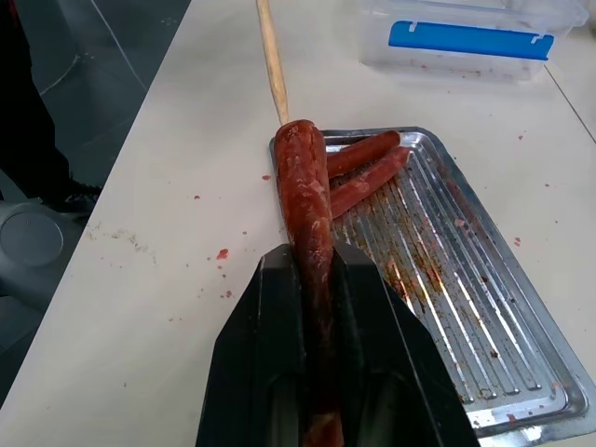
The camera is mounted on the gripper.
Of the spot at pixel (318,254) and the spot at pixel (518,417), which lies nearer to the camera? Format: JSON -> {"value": "spot at pixel (318,254)"}
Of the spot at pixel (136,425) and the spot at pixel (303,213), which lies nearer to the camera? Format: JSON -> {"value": "spot at pixel (303,213)"}
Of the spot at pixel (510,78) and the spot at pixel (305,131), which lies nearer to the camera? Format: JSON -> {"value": "spot at pixel (305,131)"}
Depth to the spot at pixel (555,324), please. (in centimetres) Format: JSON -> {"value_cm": 20.6}
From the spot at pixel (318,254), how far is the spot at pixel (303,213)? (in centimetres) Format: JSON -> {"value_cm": 1.2}
